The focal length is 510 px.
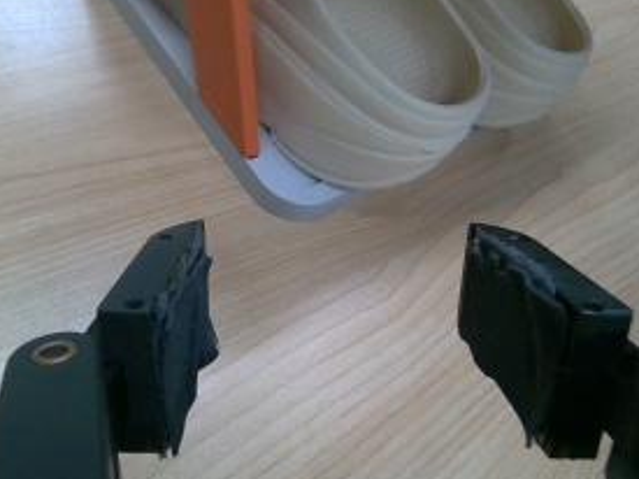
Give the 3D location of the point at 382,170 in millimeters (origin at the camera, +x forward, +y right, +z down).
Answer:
(205, 25, -27)

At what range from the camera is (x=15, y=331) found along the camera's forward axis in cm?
14.9

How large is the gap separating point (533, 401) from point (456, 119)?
134 millimetres

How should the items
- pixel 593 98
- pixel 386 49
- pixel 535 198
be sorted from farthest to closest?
pixel 593 98 → pixel 535 198 → pixel 386 49

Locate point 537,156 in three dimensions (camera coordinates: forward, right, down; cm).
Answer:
(31.4, 13.1, -5.0)

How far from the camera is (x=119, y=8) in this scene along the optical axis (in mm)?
230

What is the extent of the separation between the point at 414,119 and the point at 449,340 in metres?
0.09

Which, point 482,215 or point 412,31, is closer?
point 412,31

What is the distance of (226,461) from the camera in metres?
0.16

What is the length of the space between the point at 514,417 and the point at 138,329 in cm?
18.6

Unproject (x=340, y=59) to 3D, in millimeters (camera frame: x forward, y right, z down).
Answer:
(183, 7, -64)

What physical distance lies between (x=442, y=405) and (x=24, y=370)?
16.9cm

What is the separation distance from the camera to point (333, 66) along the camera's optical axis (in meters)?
0.18

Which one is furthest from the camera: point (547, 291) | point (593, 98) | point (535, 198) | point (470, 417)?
point (593, 98)

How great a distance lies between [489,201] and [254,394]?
16.9 cm

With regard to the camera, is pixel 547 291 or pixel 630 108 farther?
pixel 630 108

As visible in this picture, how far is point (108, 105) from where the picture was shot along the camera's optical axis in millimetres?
205

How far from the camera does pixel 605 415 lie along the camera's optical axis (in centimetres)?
7.7

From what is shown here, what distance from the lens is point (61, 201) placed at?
0.577 feet

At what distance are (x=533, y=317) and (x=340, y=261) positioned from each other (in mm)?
134

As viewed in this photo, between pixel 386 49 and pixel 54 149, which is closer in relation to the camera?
pixel 54 149

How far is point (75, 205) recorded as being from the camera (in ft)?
0.58

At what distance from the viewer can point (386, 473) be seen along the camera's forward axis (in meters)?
0.18
